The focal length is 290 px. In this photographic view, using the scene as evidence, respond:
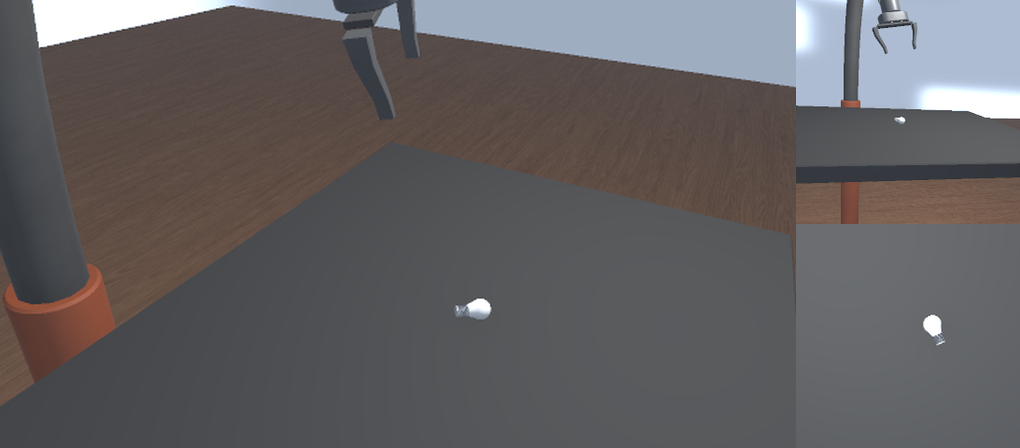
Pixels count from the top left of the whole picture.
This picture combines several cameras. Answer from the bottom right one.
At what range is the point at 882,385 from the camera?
1.201 ft

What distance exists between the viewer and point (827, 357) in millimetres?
374

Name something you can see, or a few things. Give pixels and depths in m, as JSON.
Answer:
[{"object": "bulb", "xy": [934, 328], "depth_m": 0.349}]

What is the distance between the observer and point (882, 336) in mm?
371

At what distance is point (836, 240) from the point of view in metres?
0.386

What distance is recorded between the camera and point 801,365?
37.6cm
